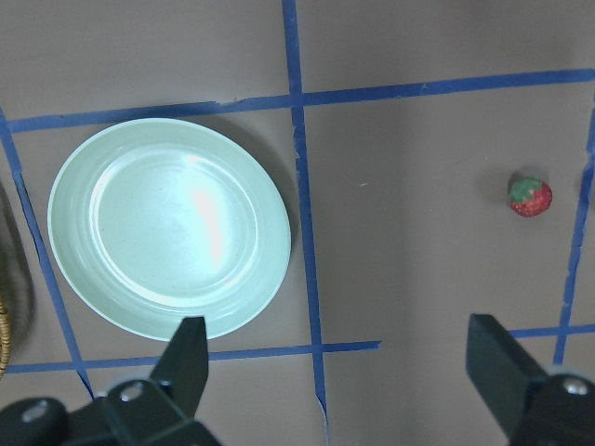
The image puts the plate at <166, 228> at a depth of 372 mm.
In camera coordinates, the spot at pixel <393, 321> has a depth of 414 mm.
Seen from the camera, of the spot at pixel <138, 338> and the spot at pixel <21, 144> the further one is the spot at pixel <138, 338>.
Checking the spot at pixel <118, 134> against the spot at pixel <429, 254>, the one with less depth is the spot at pixel <118, 134>.
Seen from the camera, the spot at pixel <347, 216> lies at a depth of 374 mm.
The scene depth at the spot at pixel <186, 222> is 371 mm.
